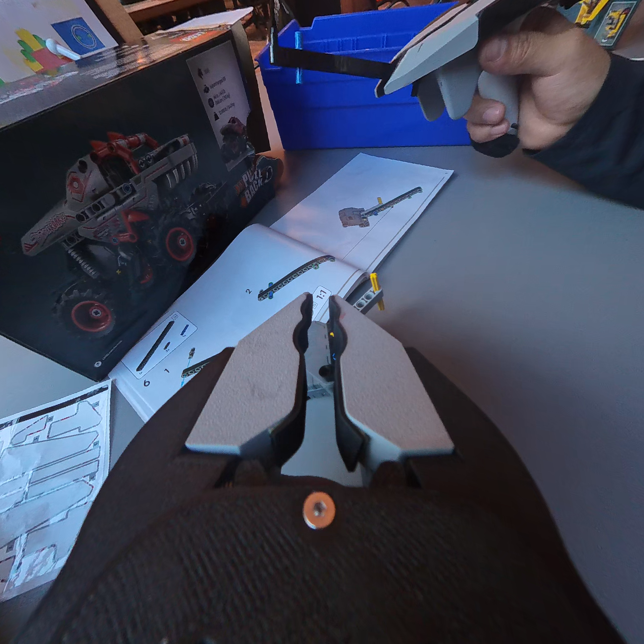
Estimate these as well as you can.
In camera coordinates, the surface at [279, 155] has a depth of 39cm.
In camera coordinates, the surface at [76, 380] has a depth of 21cm.
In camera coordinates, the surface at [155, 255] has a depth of 21cm.
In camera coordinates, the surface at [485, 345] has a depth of 19cm.
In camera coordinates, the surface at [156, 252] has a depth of 21cm.
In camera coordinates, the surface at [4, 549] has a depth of 15cm.
